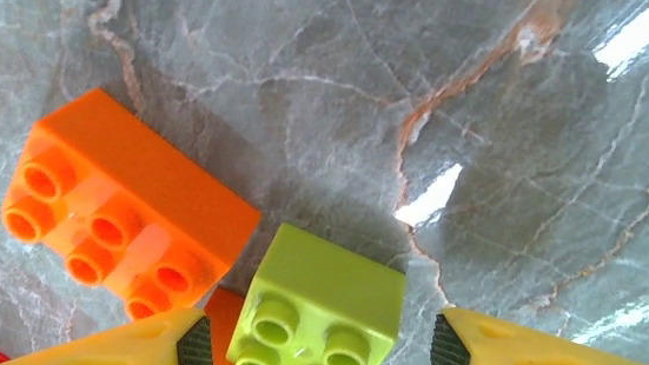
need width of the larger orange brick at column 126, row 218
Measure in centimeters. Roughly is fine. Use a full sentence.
In reality, the larger orange brick at column 126, row 218 is 5 centimeters wide.
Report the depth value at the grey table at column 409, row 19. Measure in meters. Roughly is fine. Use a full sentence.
From where the picture was taken, the grey table at column 409, row 19 is about 0.08 meters away.
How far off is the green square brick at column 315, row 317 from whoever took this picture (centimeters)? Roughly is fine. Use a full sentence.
Looking through the camera, the green square brick at column 315, row 317 is about 9 centimeters away.
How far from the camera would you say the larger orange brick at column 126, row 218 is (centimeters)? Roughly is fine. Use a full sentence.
Seen from the camera, the larger orange brick at column 126, row 218 lies at a depth of 9 centimeters.
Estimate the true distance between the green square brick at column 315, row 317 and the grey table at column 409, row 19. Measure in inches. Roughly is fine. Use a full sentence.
The real-world distance between the green square brick at column 315, row 317 and the grey table at column 409, row 19 is approximately 2 inches.
